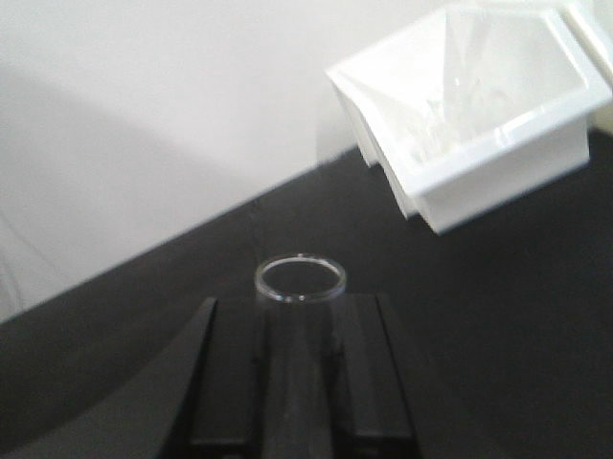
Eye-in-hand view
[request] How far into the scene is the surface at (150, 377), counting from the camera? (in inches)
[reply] 3.1 in.
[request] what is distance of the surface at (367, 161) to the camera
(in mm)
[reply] 565 mm.
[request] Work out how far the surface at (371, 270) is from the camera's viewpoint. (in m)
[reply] 0.397 m.
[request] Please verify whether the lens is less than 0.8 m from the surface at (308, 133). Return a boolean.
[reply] True
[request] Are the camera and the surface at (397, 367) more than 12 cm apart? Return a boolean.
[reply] False
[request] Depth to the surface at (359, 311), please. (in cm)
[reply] 10.2 cm.
